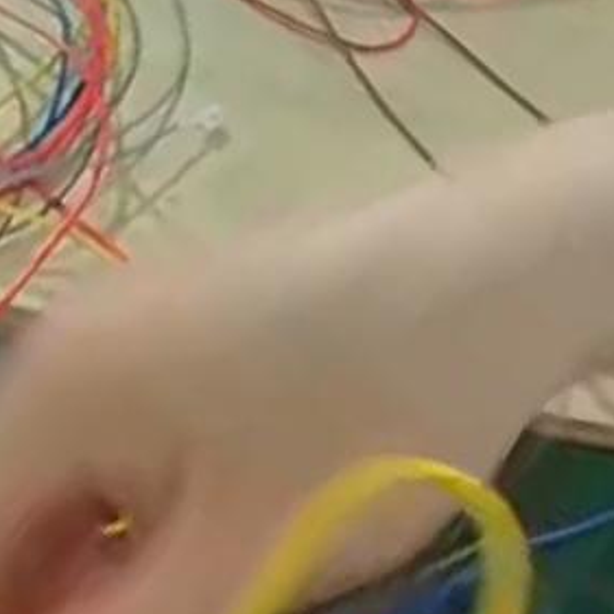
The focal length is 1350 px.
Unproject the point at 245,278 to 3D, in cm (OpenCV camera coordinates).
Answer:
(-0.9, -0.4, 20.3)

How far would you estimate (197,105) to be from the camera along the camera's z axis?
1.663ft

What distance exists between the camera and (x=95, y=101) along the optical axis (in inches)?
19.69

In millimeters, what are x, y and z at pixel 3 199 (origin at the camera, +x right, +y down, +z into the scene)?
(-104, -37, 477)

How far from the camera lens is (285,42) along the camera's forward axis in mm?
521

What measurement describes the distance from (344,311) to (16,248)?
0.931 ft

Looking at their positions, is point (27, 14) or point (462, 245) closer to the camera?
point (462, 245)

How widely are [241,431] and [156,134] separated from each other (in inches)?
12.40

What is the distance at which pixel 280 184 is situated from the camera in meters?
0.486

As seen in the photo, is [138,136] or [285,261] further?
[138,136]

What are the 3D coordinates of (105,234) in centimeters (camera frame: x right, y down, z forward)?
(-6.9, -2.5, 47.9)

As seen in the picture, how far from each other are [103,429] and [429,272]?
0.054 m

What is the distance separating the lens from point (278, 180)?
48.7cm

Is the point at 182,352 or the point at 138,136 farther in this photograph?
the point at 138,136

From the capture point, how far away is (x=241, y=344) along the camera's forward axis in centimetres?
20.2

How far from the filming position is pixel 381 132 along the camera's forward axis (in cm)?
49.4

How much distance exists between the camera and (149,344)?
20.2 centimetres

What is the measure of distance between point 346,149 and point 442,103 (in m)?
0.041

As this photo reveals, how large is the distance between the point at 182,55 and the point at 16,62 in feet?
0.203

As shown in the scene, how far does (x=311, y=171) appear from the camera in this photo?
1.596 feet
